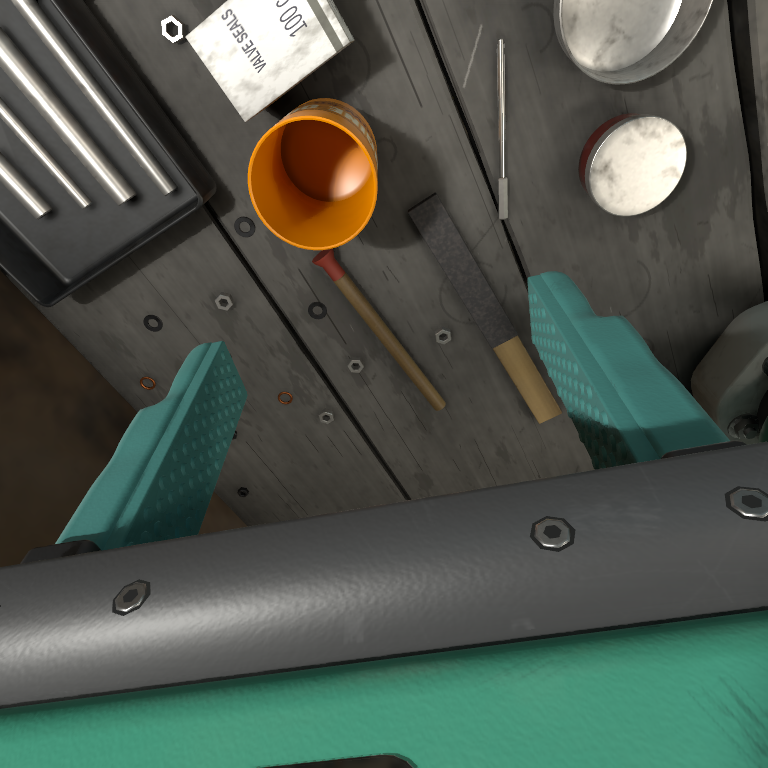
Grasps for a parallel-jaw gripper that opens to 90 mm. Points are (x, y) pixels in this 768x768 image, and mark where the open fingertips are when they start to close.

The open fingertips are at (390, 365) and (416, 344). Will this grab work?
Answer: Yes

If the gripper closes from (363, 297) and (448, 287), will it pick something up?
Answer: No

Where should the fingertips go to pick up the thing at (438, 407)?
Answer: [[371, 344], [403, 323]]

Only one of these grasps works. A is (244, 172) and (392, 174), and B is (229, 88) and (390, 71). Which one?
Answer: A

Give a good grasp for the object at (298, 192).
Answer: [[247, 136], [384, 210]]

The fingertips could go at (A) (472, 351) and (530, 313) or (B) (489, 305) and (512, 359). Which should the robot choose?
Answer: A

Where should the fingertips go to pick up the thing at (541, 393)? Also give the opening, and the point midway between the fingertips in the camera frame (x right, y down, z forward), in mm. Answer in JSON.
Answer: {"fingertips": [[468, 334], [519, 307]], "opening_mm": 48, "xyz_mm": [93, -54, 450]}

